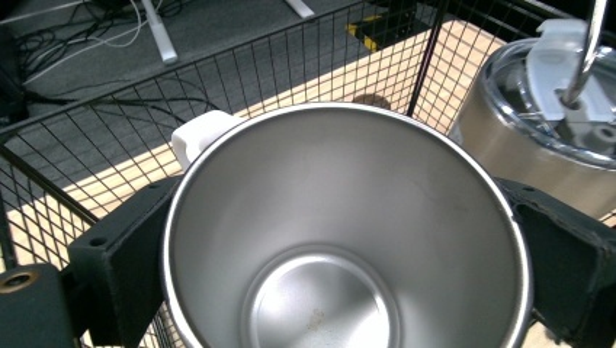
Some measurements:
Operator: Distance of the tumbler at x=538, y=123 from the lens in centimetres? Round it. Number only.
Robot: 14
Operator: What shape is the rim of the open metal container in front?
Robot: The rim is round.
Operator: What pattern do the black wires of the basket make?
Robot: A grid
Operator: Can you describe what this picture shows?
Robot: A dark gripper is around an open metal cup inside a black wire basket, with a lidded metal tumbler with a straw nearby and cables on a grey floor beyond.
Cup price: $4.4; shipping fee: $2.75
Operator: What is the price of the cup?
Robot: The cup's price is $4.4.
